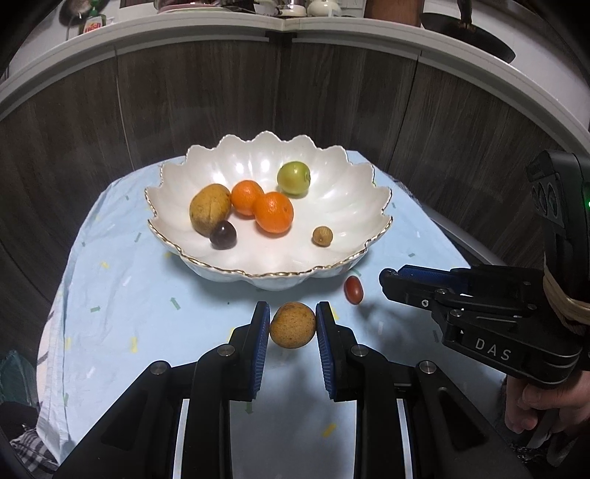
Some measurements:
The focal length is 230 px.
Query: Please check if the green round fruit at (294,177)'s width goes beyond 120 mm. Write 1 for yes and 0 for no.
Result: 0
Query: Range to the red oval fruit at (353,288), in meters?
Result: approx. 0.217 m
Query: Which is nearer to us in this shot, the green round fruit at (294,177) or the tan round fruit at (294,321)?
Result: the tan round fruit
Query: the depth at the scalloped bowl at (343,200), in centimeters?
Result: approx. 30.7 cm
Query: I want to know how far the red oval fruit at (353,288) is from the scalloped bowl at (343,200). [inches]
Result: approx. 5.6 in
